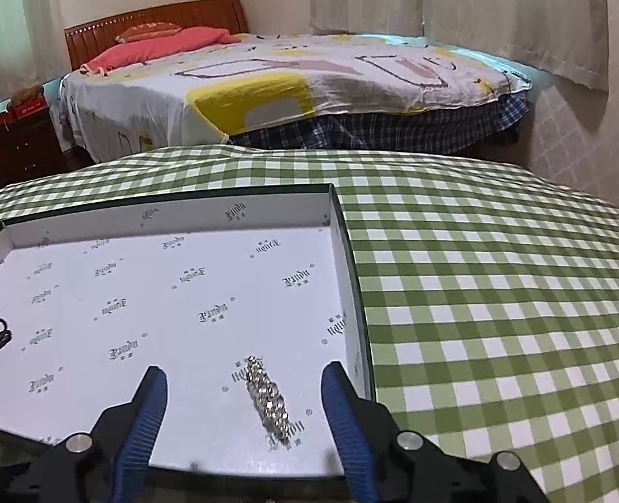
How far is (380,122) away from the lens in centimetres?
72.3

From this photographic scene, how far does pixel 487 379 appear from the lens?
0.171m

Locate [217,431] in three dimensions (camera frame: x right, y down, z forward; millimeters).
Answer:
(-41, 84, 146)

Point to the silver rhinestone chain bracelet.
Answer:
(269,402)

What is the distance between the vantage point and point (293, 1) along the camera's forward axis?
199.5 centimetres

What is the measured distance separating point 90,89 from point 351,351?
1372mm

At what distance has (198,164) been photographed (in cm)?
37.4

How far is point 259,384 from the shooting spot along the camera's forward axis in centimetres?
15.9

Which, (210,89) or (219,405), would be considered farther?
(210,89)

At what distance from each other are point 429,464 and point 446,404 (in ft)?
0.351

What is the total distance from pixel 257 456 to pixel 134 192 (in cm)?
32.1

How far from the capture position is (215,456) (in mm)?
136

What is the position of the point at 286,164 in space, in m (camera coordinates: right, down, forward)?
(-0.022, -0.092, 0.365)

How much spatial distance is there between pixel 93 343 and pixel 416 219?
26.9cm

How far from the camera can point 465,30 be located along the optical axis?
4.079 ft

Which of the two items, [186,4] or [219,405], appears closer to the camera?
[219,405]

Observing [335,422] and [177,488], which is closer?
[335,422]

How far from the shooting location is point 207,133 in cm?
49.1
